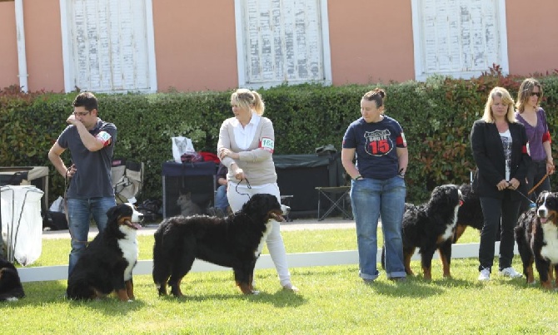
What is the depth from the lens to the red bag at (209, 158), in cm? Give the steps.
Edge pixels: (199, 152), (220, 162)
Real size across the line of sight: about 35.8 cm
Apparent size = sqrt((220 - 199)^2 + (162 - 152)^2) = 23 px
Focal length: about 1640 px
Distance = focal length * real size / apparent size = 1640 * 35.8 / 23 = 2552.7 cm
